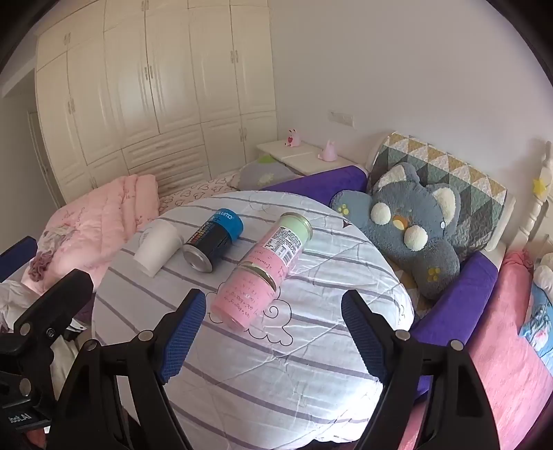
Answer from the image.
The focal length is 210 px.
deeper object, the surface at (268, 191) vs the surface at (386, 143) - The surface at (386, 143).
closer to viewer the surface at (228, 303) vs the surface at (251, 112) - The surface at (228, 303).
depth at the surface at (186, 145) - 1.8 meters.
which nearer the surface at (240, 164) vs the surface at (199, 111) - The surface at (199, 111).
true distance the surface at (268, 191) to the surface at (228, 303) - 0.4 meters.
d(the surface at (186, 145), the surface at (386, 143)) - 1.7 meters.
